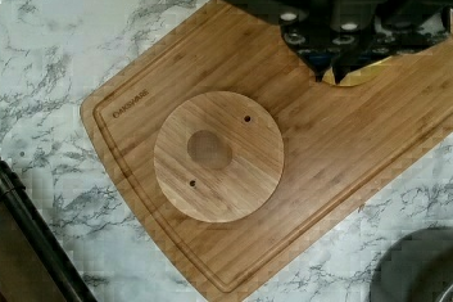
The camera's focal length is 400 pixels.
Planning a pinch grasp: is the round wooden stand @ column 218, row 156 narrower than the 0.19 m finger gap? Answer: yes
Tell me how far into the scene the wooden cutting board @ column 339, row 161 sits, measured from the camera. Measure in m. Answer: 0.439
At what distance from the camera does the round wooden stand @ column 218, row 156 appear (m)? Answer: 0.380
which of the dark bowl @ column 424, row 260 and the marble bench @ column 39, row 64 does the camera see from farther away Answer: marble bench
